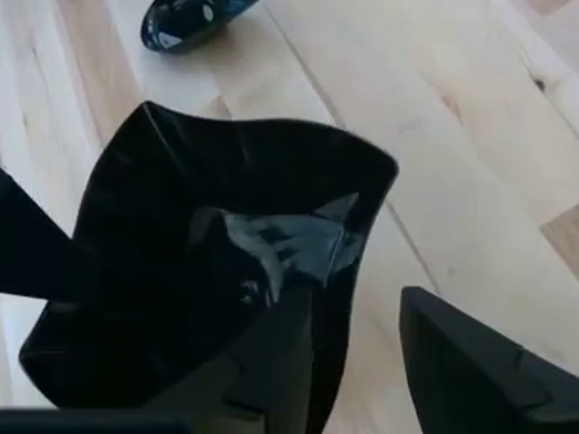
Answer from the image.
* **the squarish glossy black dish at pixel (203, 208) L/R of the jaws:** Left
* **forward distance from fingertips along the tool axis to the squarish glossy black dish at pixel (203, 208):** 42 mm
